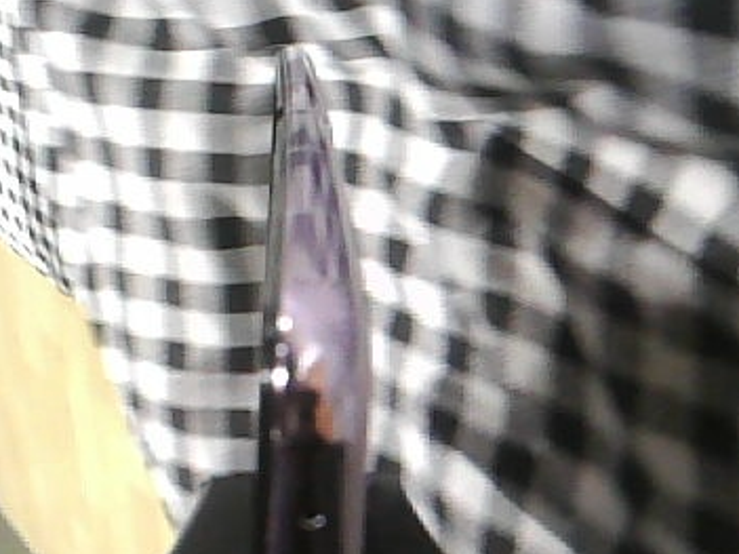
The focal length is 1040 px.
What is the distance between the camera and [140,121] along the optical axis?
30.6 cm

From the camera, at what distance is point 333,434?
0.327 feet

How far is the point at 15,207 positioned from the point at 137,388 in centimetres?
36.9

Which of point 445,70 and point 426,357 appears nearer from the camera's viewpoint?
point 445,70

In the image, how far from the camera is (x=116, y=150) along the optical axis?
315mm

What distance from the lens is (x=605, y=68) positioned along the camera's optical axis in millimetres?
181

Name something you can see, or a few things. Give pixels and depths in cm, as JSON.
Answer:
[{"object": "phone", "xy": [310, 308], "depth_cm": 10.5}]

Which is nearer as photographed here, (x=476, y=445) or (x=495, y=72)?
(x=495, y=72)

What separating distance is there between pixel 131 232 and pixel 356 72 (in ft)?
0.329

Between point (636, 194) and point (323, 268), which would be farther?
point (636, 194)

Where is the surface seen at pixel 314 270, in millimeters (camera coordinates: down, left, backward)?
(-1, 6, -108)

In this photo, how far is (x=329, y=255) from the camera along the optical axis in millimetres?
110

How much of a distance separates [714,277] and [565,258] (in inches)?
1.42

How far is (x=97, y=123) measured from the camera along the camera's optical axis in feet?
1.039

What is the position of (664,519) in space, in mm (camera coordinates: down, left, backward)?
(49, -59, -216)

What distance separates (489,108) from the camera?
0.226 meters

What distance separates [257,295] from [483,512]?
9.9cm

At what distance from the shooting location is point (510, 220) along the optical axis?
0.758 ft
